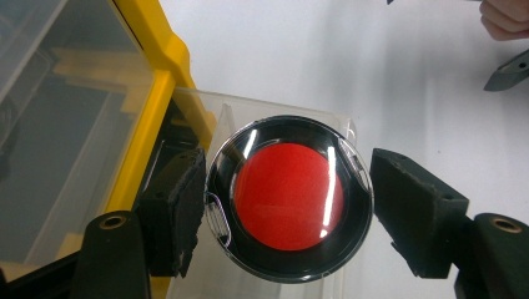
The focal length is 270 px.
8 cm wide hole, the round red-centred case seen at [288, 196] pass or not yes
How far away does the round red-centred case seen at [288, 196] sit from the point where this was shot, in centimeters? 8.9 cm
